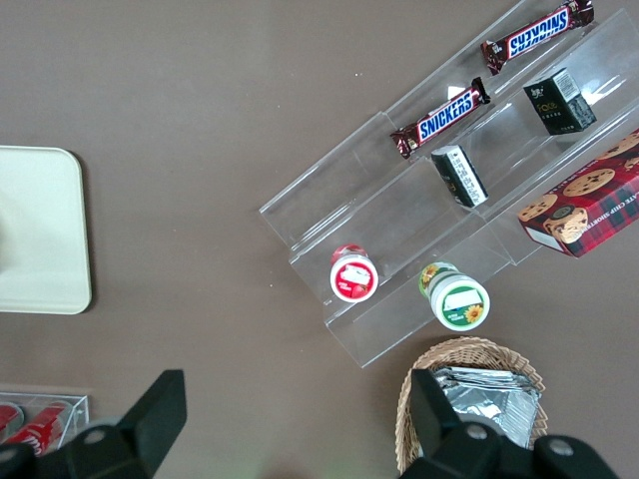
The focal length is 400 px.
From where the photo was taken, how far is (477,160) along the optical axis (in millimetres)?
573

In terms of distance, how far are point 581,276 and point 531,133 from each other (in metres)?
0.233

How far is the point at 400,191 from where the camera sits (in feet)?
1.908

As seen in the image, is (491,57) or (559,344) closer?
(491,57)

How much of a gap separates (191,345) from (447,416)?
0.588m

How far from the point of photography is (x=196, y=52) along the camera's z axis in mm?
541

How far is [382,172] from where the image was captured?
578mm

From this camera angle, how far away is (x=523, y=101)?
551 millimetres

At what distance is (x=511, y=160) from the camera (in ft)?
1.879

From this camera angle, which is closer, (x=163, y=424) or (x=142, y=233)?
(x=163, y=424)

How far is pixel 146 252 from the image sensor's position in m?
0.598

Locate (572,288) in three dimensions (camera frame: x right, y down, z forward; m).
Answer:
(0.378, 0.080, 0.611)

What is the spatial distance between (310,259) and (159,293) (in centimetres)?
24.8

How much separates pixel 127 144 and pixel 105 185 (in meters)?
0.069

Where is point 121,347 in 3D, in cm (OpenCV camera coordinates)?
(-32.3, 17.6, 63.1)

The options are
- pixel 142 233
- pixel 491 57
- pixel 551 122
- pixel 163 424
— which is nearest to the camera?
pixel 163 424

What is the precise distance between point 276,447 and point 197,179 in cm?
45.5

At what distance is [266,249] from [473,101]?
34.8cm

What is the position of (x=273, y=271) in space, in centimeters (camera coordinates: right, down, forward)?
(-8.0, 5.4, 60.6)

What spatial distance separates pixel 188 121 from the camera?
1.837 feet

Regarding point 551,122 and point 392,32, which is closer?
point 551,122

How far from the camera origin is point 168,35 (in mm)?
536

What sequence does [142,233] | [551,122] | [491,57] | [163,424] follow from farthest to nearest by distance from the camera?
[142,233], [491,57], [551,122], [163,424]
